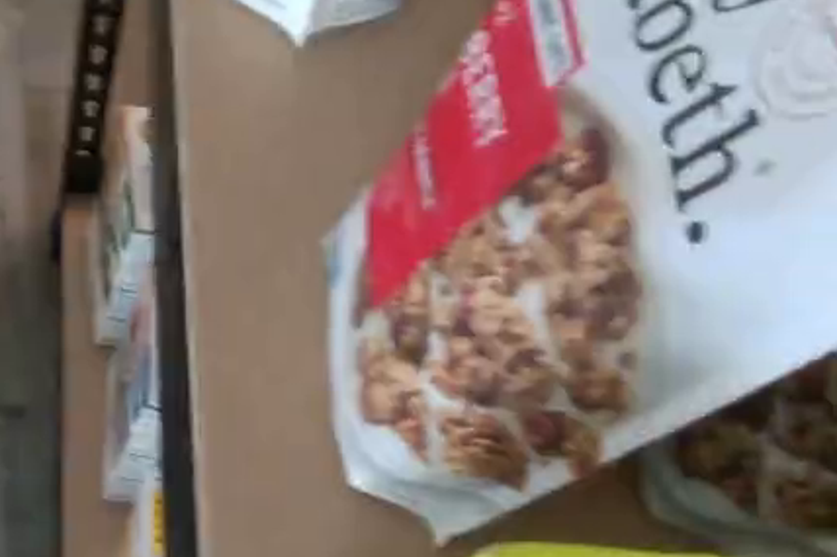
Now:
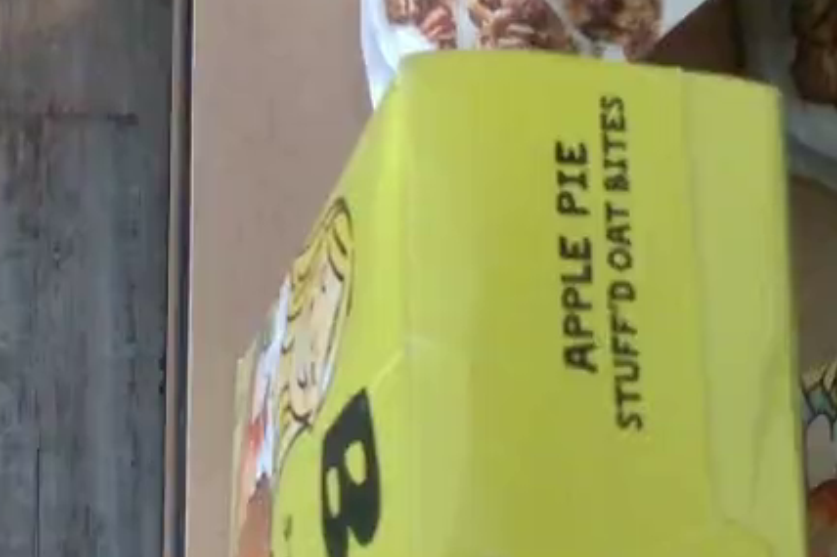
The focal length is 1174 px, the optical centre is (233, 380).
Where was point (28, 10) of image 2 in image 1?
out of view
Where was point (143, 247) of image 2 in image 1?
[33, 533]
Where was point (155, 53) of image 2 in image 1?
[42, 350]
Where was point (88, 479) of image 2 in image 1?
out of view
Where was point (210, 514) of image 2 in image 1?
out of view
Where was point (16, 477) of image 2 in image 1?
out of view
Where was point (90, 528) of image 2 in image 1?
out of view
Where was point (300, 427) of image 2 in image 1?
out of view
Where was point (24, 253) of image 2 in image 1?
out of view
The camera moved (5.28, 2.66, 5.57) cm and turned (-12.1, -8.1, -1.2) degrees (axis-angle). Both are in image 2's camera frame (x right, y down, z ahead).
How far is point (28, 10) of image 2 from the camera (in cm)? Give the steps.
Same point in image 1: out of view, so can't triangulate
Depth by eye ≈ 112.6 cm
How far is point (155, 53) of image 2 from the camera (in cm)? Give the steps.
Same point in image 1: (42, 350)
Lens distortion: small
With the camera's turn undone = (42, 350) rotated by (12.1, 8.1, 1.2) degrees = (211, 96)
Parallax in x = 211 - 155 = 56 px
Pixels from centre = 211 - 233 = -22 px
Depth = (focal length × move right - pixels from centre × move ahead) / parallax = (1174 × 5.28 - (-22) × 5.57) / 56 = (6198.72 - (-122.54)) / 56 = 6321.26 / 56 = 112.9 cm
